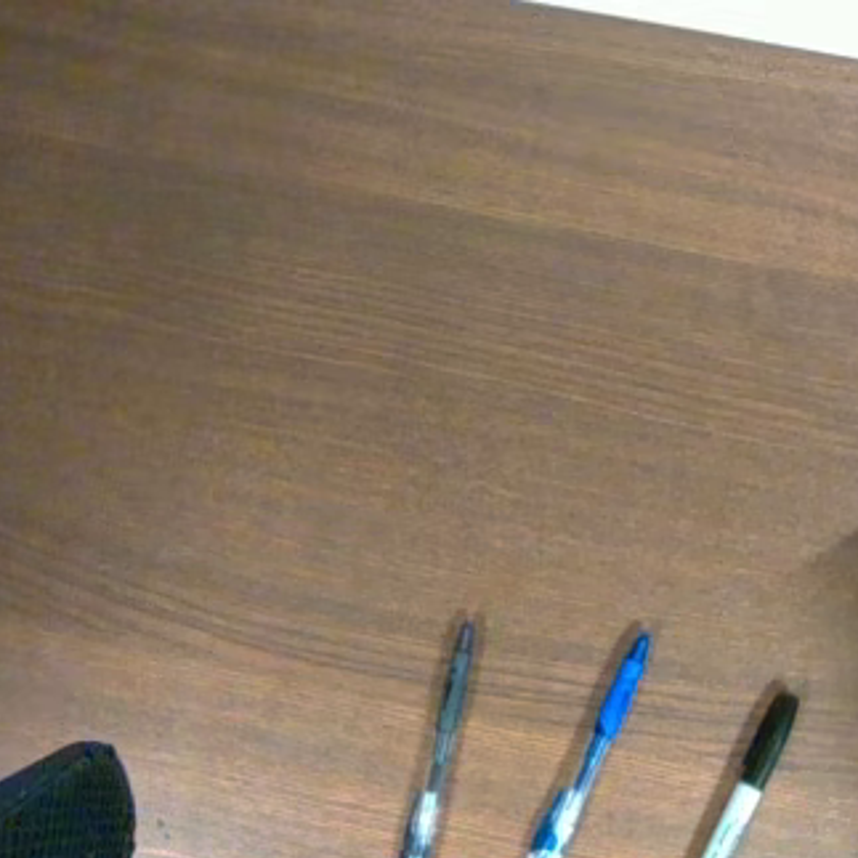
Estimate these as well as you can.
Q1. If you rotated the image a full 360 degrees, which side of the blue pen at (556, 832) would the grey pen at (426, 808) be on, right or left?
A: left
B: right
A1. A

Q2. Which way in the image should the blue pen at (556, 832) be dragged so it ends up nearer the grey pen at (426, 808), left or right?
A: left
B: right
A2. A

